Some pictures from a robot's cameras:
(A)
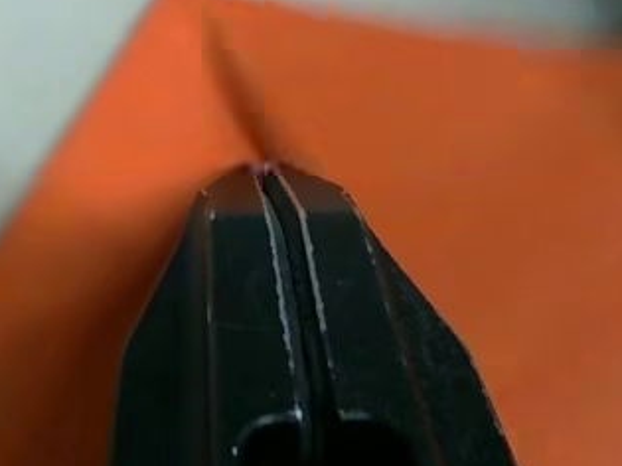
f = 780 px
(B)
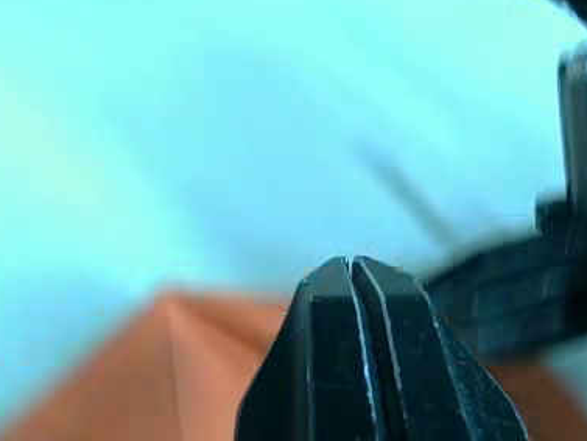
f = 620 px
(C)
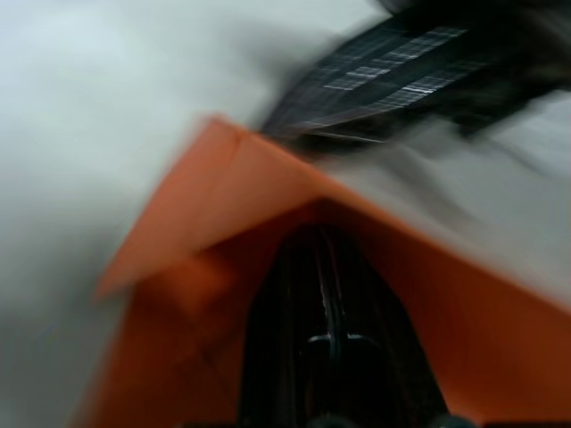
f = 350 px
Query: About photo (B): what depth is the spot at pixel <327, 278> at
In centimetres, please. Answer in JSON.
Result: {"result_cm": 8.4}
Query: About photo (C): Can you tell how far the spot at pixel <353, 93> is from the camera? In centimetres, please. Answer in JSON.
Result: {"result_cm": 8.6}
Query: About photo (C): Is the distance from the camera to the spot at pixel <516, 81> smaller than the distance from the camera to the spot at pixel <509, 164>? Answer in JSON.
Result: {"result": true}
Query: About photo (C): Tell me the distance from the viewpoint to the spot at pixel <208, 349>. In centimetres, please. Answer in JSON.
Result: {"result_cm": 8.3}
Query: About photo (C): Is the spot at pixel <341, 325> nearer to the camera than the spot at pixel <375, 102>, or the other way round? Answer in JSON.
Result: {"result": "spot at pixel <341, 325>"}
